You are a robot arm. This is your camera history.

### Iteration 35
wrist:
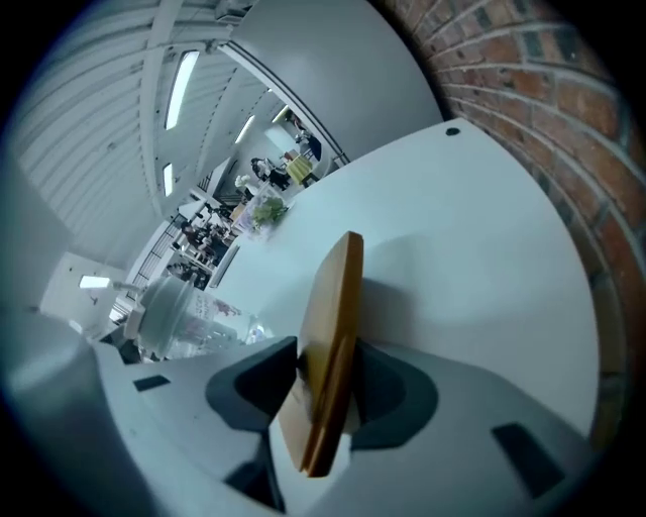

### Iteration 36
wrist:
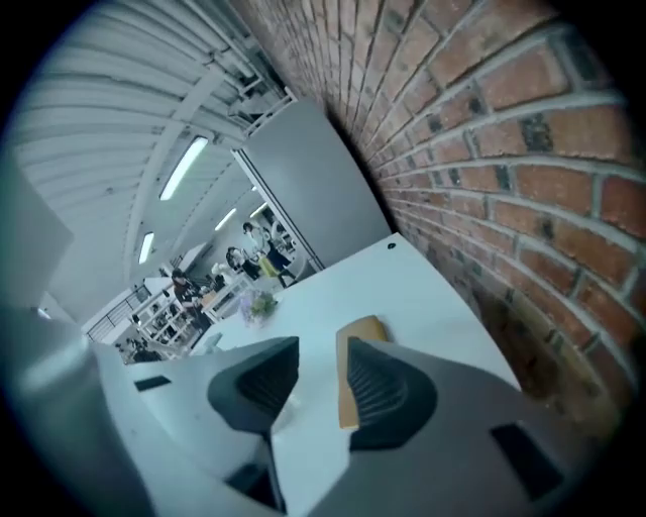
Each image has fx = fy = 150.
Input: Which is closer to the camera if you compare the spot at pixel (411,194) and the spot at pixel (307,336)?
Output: The spot at pixel (307,336) is the nearer one.
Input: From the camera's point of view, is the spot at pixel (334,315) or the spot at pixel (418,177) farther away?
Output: The spot at pixel (418,177) lies farther out.
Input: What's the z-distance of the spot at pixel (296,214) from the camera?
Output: Depth: 89.3 cm.
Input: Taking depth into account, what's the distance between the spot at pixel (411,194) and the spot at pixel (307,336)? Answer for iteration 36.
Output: Around 58.4 cm, point to point.
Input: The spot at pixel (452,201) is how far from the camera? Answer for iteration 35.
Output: About 11.9 cm.
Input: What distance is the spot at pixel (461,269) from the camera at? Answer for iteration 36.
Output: Approximately 39.1 cm.
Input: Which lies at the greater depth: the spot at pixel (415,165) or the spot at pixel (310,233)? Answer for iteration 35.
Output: Probably the spot at pixel (310,233).
